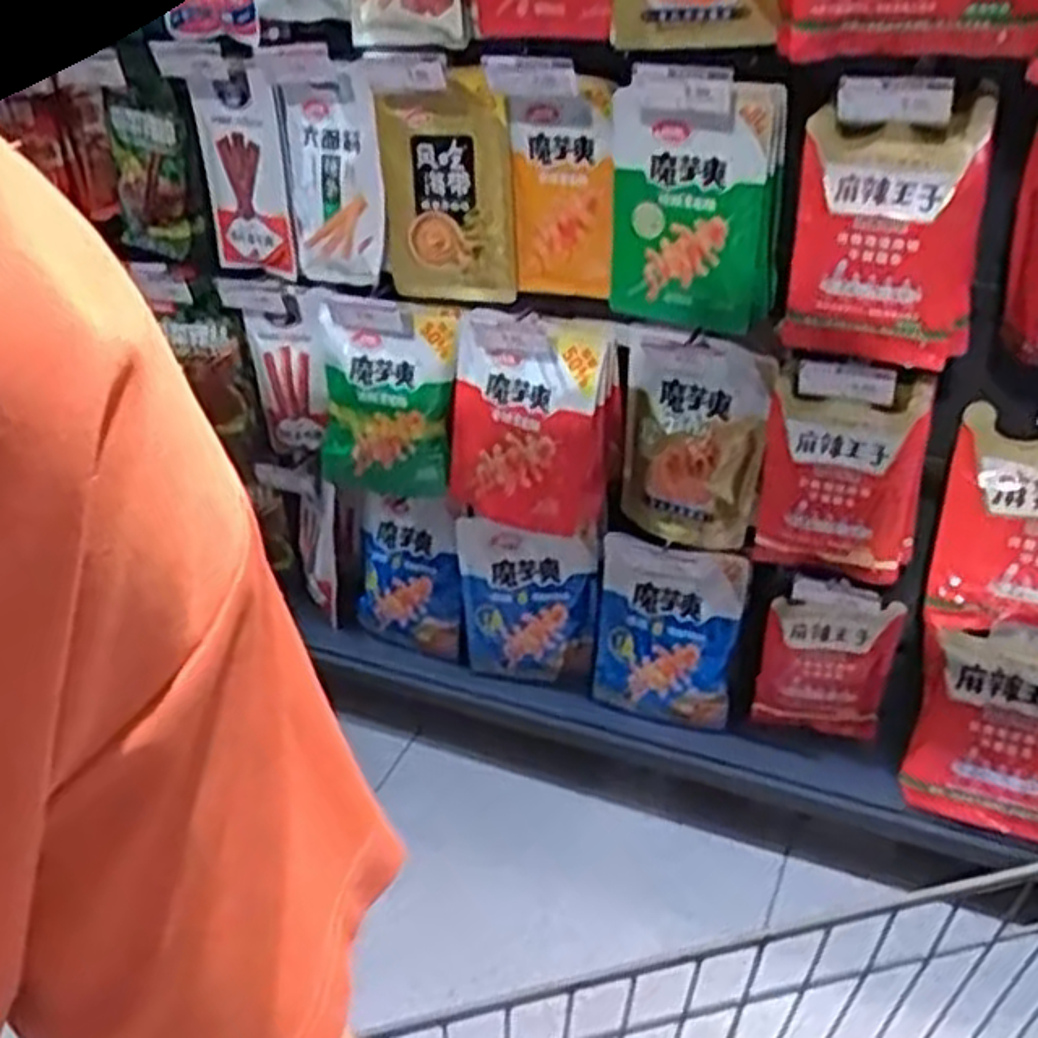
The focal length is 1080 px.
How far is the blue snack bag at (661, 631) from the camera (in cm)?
144.5
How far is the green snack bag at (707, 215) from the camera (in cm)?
119.5
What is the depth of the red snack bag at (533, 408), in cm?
141.4
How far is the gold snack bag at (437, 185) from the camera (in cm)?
131.4
